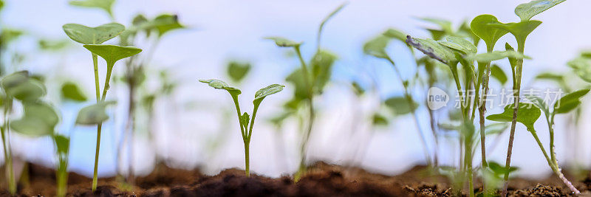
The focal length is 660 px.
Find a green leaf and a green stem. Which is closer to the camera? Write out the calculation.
Green leaf: at (92, 32), depth ≈ 22.1 cm
Green stem: at (310, 115), depth ≈ 27.7 cm
Depths: 22.1 < 27.7
Closer to the camera: green leaf
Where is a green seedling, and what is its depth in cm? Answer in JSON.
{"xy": [111, 62], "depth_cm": 22.3}
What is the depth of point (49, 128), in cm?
23.1
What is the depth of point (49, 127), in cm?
23.1
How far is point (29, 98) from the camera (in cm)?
24.2
